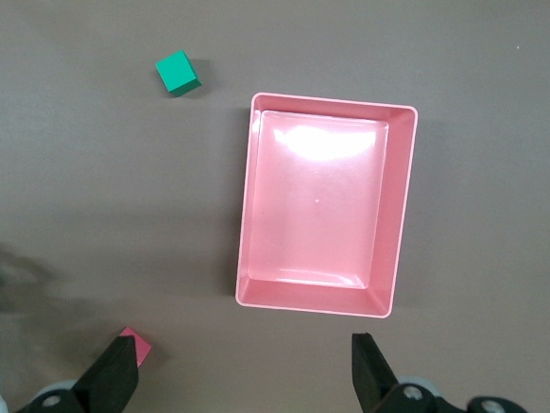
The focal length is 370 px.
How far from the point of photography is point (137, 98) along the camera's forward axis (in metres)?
0.619

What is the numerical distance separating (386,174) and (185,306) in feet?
1.400

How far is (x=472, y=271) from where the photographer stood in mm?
655

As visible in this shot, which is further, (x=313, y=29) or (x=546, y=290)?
(x=546, y=290)

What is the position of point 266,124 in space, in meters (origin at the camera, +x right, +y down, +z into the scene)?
(-0.016, -0.141, 0.625)

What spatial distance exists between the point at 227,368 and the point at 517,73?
72.4cm

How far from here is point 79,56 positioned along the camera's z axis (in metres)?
0.610

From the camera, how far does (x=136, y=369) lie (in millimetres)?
149

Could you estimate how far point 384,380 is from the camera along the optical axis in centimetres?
11.5

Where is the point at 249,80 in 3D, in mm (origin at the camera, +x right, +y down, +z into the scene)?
(-42, -212, 615)

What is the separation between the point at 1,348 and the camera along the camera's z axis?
0.677 metres

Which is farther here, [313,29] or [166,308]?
[166,308]

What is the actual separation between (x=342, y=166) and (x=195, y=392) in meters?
0.503

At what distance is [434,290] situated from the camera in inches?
25.96

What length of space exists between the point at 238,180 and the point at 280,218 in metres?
0.100

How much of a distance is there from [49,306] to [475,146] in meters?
0.816

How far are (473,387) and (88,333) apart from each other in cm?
72.8

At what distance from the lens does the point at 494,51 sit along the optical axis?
60.7cm

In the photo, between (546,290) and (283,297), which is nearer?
(283,297)

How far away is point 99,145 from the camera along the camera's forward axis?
62.9cm

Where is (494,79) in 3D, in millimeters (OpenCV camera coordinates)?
(367, -212, 612)
